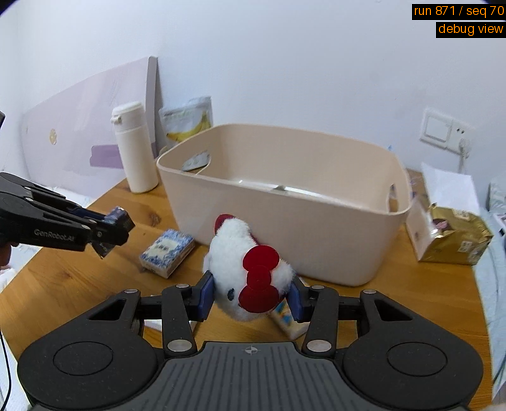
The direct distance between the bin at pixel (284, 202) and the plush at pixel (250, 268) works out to 9.7 cm.
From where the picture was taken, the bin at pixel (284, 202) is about 20.2 cm away.
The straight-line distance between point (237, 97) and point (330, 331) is 65.9 cm.
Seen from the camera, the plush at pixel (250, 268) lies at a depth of 12.0 cm.
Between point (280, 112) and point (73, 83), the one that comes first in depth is point (280, 112).
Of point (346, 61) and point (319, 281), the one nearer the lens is point (319, 281).
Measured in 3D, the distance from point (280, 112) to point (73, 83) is 99.5 cm.
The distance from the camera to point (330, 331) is 6.4 cm.
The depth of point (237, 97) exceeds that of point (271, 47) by 11.7 cm.
